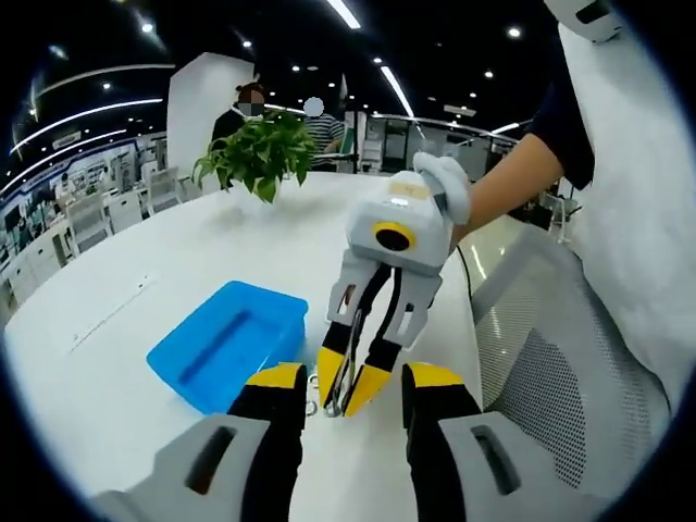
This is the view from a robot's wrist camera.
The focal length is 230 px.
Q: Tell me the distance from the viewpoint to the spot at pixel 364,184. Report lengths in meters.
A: Roughly 1.338 m.
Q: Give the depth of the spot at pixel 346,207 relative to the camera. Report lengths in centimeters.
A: Roughly 82.3 cm.
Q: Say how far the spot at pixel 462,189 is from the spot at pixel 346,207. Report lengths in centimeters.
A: Roughly 71.4 cm.
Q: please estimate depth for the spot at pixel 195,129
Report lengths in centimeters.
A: Roughly 213.4 cm.
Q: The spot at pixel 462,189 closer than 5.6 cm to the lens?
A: No.
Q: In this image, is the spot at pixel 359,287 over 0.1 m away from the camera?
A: Yes.
